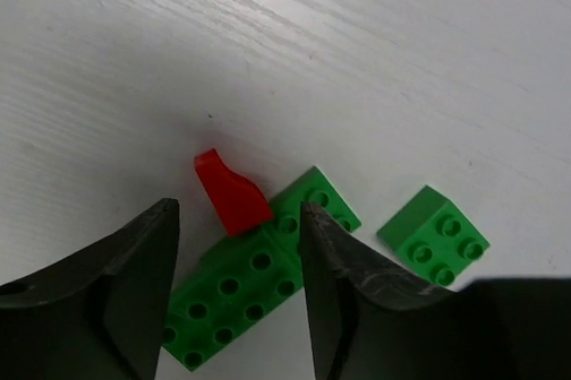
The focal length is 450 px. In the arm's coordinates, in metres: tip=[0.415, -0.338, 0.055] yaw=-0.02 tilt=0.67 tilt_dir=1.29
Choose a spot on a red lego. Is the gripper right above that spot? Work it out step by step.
Red lego: at (240, 204)
Going straight down, the gripper lands at: (227, 189)
Gap right in the picture ≈ 0.005 m
Gap up in the picture ≈ -0.006 m
Picture right, in the arm's axes = (cos(yaw), sin(yaw)) = (cos(-0.02), sin(-0.02)) = (1.000, -0.020)
Picture up, in the arm's axes = (-sin(yaw), cos(yaw)) = (0.020, 1.000)
Move = gap right × picture right + gap up × picture up = 0.005 × (1.000, -0.020) + (-0.006) × (0.020, 1.000) = (0.005, -0.006) m
New position = tip + move = (0.415, -0.338) + (0.005, -0.006) = (0.420, -0.344) m
Distance to move = √(0.005² + (-0.006)²) = 0.008 m
Lined up (within 0.02 m)? 0.008 < 0.02, so yes
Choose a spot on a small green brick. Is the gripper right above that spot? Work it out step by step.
Small green brick: at (432, 235)
Going straight down, the gripper lands at: (227, 189)
Gap right in the picture ≈ 0.083 m
Gap up in the picture ≈ -0.023 m
Picture right, in the arm's axes = (cos(yaw), sin(yaw)) = (cos(-0.02), sin(-0.02)) = (1.000, -0.020)
Picture up, in the arm's axes = (-sin(yaw), cos(yaw)) = (0.020, 1.000)
Move = gap right × picture right + gap up × picture up = 0.083 × (1.000, -0.020) + (-0.023) × (0.020, 1.000) = (0.083, -0.025) m
New position = tip + move = (0.415, -0.338) + (0.083, -0.025) = (0.498, -0.363) m
Distance to move = √(0.083² + (-0.025)²) = 0.087 m
Lined up (within 0.02 m)? 0.087 ≥ 0.02, so no
